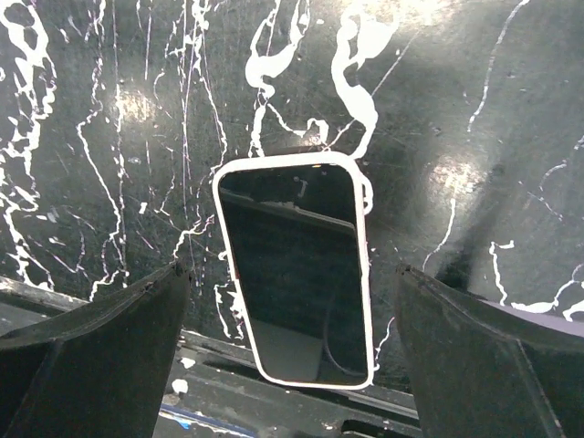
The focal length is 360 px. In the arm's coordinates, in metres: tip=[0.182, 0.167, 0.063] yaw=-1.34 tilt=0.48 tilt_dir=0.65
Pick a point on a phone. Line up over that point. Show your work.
Phone: pixel (290, 212)
Where the gripper would land: (305, 230)
Offset right in the picture ≈ -0.008 m
Offset up in the picture ≈ 0.009 m
Picture right, in the arm's axes = (cos(yaw), sin(yaw)) = (cos(-1.34), sin(-1.34)) = (0.229, -0.973)
Picture up, in the arm's axes = (-sin(yaw), cos(yaw)) = (0.973, 0.229)
Move = offset right × picture right + offset up × picture up = -0.008 × (0.229, -0.973) + 0.009 × (0.973, 0.229) = (0.007, 0.010) m
Target = tip + move = (0.182, 0.167) + (0.007, 0.010) = (0.189, 0.177) m
Distance to move = √(0.007² + 0.010²) = 0.012 m
Lined up already (within 0.02 m)? 0.012 < 0.02, so yes
